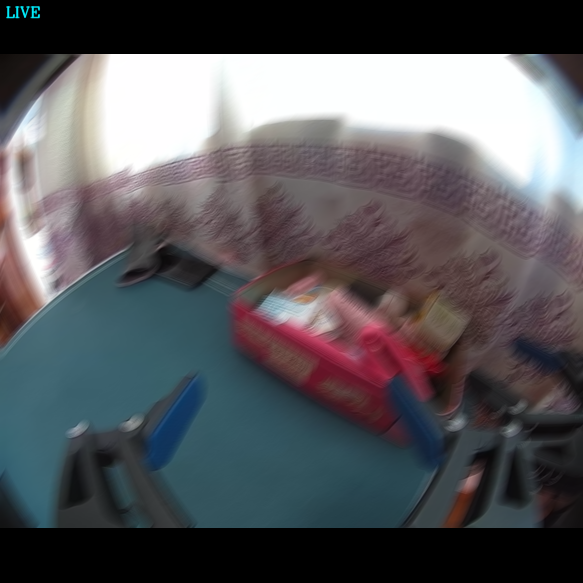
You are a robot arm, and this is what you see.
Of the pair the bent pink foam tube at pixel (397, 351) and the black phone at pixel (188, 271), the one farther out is the black phone.
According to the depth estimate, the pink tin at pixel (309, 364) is 19.6 cm from the camera.
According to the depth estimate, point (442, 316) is 21.6 cm from the camera.
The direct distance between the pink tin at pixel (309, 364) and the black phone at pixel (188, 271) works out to 30.7 cm.
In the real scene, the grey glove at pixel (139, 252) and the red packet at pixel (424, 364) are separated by 54.4 cm, point to point.
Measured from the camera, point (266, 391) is 22.9 cm away.
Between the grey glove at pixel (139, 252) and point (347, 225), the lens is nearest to point (347, 225).
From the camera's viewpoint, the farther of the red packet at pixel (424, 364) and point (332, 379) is the red packet at pixel (424, 364).
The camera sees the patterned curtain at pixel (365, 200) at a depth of 23.7 cm.
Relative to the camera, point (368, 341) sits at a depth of 18.9 cm.
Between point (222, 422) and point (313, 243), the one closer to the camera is point (222, 422).
